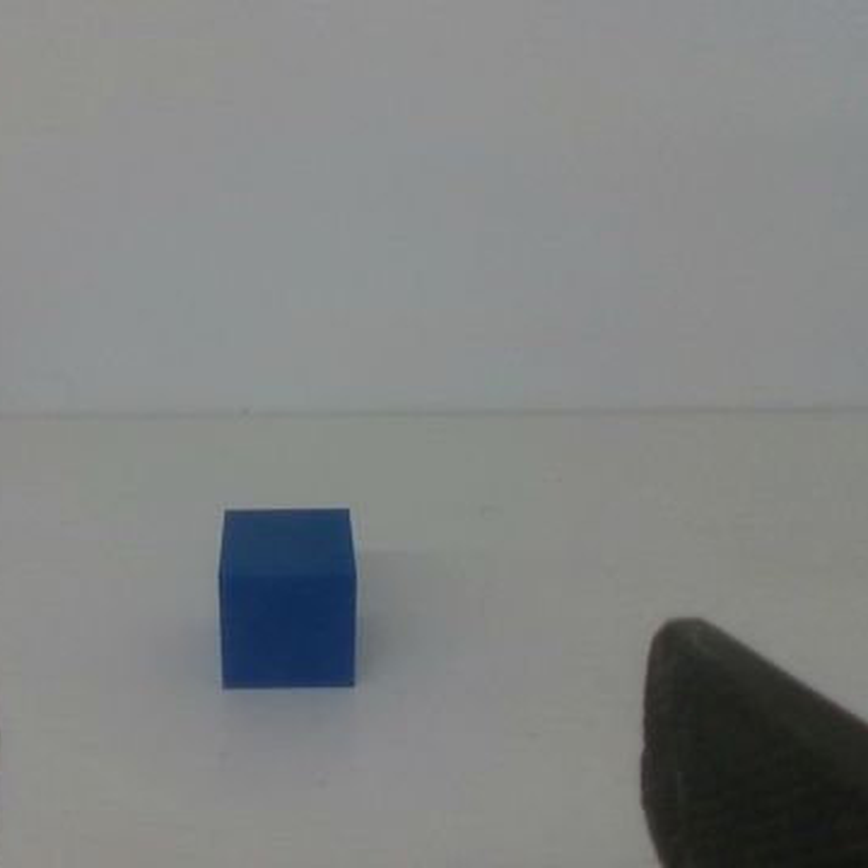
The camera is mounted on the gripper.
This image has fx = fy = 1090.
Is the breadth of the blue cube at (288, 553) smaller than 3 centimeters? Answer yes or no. no
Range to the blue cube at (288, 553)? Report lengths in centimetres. 41.4
